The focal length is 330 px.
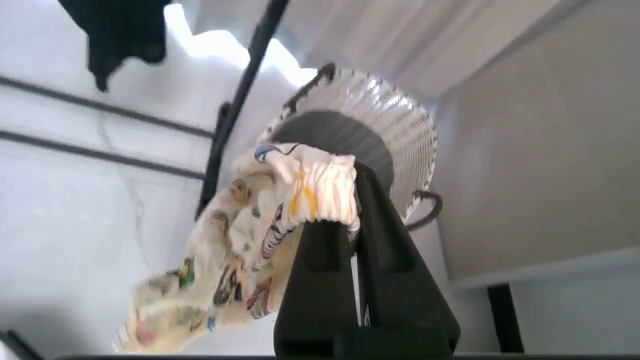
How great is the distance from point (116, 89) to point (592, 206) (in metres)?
1.369

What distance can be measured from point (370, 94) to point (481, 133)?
67.7 cm

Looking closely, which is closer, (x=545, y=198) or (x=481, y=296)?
(x=545, y=198)

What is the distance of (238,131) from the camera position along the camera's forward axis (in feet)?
3.397

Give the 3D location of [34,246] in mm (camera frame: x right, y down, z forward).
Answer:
(-617, 147, 697)

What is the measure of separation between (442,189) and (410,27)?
0.620 m

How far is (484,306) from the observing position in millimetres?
1219

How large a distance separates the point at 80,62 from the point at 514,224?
1390 millimetres

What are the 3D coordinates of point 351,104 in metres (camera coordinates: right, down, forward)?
(0.081, -0.178, 0.771)

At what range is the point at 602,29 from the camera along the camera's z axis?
944 mm

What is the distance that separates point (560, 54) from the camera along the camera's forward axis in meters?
1.028

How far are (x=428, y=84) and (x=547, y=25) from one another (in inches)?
17.36

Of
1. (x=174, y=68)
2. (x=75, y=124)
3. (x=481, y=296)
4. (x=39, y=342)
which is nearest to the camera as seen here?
(x=39, y=342)

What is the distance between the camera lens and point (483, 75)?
4.105 ft

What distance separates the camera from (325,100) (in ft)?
2.374

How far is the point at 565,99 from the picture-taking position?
3.259 ft

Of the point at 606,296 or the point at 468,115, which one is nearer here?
the point at 606,296

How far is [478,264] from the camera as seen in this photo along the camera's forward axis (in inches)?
43.84

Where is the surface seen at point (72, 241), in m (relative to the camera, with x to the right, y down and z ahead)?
(-0.562, 0.143, 0.734)

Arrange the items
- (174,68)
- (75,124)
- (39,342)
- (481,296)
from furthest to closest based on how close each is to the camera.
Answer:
(481,296)
(174,68)
(75,124)
(39,342)

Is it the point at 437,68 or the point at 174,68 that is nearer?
the point at 174,68

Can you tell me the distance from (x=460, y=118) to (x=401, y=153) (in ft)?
2.016

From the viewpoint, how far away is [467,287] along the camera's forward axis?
112.3 centimetres
